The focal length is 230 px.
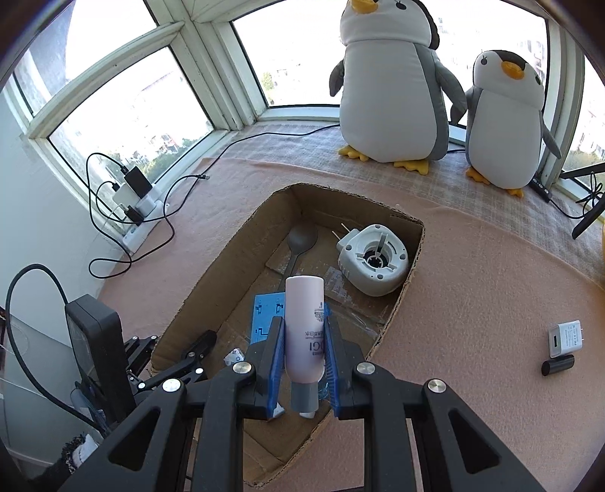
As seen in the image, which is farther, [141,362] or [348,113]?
[348,113]

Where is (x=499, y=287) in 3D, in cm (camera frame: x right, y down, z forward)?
(21.4, 2.7, 18.8)

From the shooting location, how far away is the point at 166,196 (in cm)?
42.2

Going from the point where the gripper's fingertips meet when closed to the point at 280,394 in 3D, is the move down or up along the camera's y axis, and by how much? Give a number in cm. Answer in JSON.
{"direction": "down", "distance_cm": 8.8}

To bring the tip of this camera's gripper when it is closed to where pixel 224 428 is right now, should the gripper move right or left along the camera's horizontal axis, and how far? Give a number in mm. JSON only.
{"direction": "left", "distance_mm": 23}

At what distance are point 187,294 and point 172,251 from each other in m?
0.107

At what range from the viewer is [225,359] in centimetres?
21.7

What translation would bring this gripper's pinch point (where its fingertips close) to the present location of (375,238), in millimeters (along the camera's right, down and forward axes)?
(62, -58, 69)

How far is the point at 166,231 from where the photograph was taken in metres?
0.394

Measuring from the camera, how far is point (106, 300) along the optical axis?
0.353 metres

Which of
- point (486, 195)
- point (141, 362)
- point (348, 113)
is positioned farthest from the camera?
point (348, 113)

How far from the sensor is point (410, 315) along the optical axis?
0.208 meters

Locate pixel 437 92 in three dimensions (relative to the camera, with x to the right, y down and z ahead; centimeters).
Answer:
(17.9, -22.9, 21.1)

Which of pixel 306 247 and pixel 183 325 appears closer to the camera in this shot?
pixel 183 325

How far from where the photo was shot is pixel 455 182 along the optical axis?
0.277m

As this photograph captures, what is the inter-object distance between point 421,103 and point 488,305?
0.852 ft

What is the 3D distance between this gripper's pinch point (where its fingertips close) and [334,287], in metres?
0.113

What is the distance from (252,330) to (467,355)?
216 millimetres

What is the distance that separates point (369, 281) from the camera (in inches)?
7.21

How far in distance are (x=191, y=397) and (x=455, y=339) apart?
0.220 metres

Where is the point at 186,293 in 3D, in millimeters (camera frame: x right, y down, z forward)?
(-166, 43, 299)

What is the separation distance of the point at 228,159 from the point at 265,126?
0.139m

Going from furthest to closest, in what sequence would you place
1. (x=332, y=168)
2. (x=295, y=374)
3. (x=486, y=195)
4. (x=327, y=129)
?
(x=327, y=129), (x=332, y=168), (x=486, y=195), (x=295, y=374)

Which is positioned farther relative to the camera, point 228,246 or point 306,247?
point 306,247

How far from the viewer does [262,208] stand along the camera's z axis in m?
0.251

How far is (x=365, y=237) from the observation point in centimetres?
19.8
